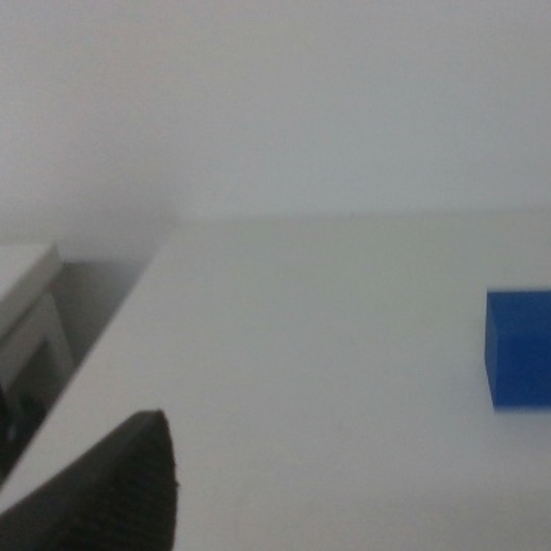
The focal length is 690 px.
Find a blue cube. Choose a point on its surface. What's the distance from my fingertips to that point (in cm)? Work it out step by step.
Where the fingertips would meet: at (389, 456), depth ≈ 11.9 cm
Blue cube: at (537, 351), depth ≈ 36.9 cm
Forward = object depth − fingertip depth = 36.9 − 11.9 = 25.0 cm
Right of the fingertips ≈ 8.7 cm
Down from the fingertips ≈ 0.9 cm
Distance = √(forward² + right² + down²) = √(25.0² + 8.7² + 0.9²) = 26.5 cm
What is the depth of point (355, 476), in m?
0.354
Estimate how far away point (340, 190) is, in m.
0.644
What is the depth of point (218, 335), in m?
0.482
